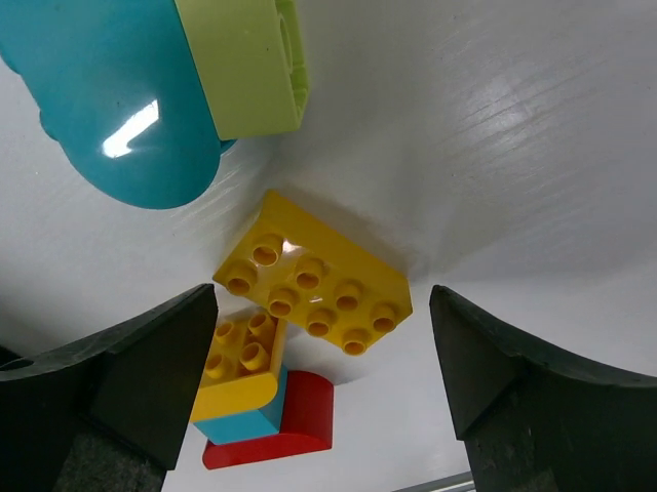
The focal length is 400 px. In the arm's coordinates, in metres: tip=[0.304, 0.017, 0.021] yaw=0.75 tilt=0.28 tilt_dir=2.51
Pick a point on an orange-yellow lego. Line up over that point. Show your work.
Orange-yellow lego: pixel (293, 265)
Where the gripper would land: (321, 294)
Offset right in the picture ≈ -0.008 m
Offset up in the picture ≈ 0.021 m
Picture right, in the arm's axes = (cos(yaw), sin(yaw)) = (cos(0.75), sin(0.75)) = (0.732, 0.682)
Picture up, in the arm's axes = (-sin(yaw), cos(yaw)) = (-0.682, 0.732)
Move = offset right × picture right + offset up × picture up = -0.008 × (0.732, 0.682) + 0.021 × (-0.682, 0.732) = (-0.020, 0.010) m
New position = tip + move = (0.304, 0.017) + (-0.020, 0.010) = (0.284, 0.027) m
Distance to move = √((-0.020)² + 0.010²) = 0.022 m
Lined up before moving (within 0.02 m)? 0.022 ≥ 0.02, so no
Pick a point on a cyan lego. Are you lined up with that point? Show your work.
Cyan lego: pixel (261, 422)
Where the gripper would land: (321, 294)
Offset right in the picture ≈ -0.024 m
Offset up in the picture ≈ -0.052 m
Picture right, in the arm's axes = (cos(yaw), sin(yaw)) = (cos(0.75), sin(0.75)) = (0.732, 0.682)
Picture up, in the arm's axes = (-sin(yaw), cos(yaw)) = (-0.682, 0.732)
Move = offset right × picture right + offset up × picture up = -0.024 × (0.732, 0.682) + (-0.052) × (-0.682, 0.732) = (0.018, -0.054) m
New position = tip + move = (0.304, 0.017) + (0.018, -0.054) = (0.322, -0.037) m
Distance to move = √(0.018² + (-0.054)²) = 0.057 m
Lined up (within 0.02 m)? 0.057 ≥ 0.02, so no
